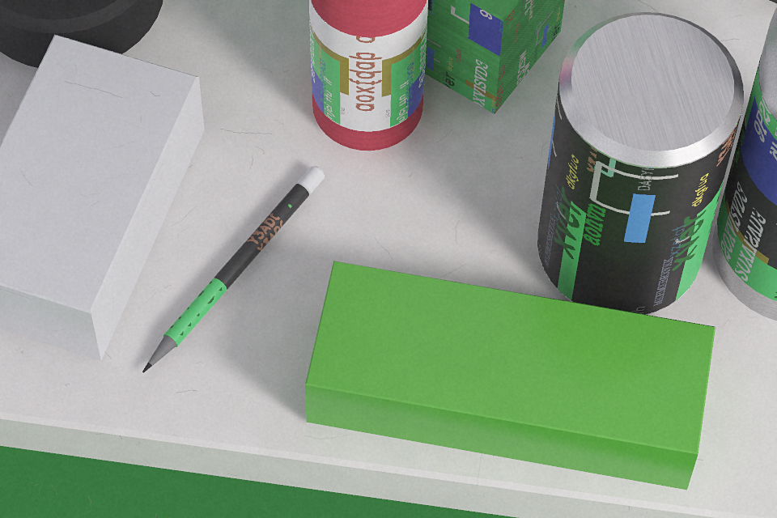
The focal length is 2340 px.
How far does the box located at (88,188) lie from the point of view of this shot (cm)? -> Roughly 90 cm.
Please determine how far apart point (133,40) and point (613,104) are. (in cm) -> About 24 cm.
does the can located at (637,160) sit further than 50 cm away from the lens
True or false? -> True.
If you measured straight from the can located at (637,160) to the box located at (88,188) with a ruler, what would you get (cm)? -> I'd say 22 cm.
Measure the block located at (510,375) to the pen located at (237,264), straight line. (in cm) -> Close to 12 cm.
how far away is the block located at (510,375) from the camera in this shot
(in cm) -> Maybe 87 cm.
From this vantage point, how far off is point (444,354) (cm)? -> That's 88 cm.
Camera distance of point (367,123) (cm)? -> It's roughly 94 cm from the lens.
